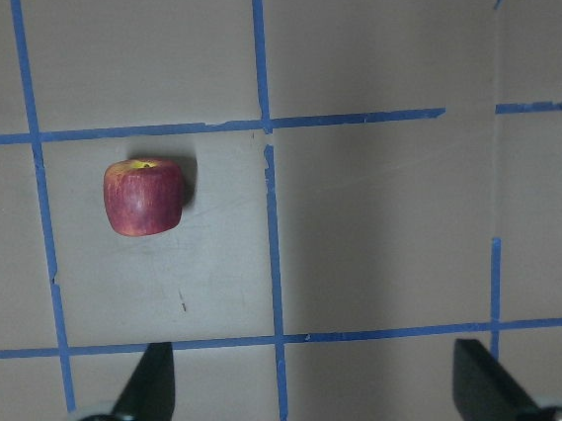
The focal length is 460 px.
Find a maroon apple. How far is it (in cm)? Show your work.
Pixel: (144, 189)
Edges: (104, 197), (183, 197)
Size in the image = 183 − 104 = 79 px
Actual size ≈ 7.2 cm
Distance from the camera = focal length × actual size / size in the image = 460 × 7.2 / 79 = 41.9 cm
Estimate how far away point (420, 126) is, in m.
0.472
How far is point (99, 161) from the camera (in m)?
0.478
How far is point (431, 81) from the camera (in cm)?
46.5
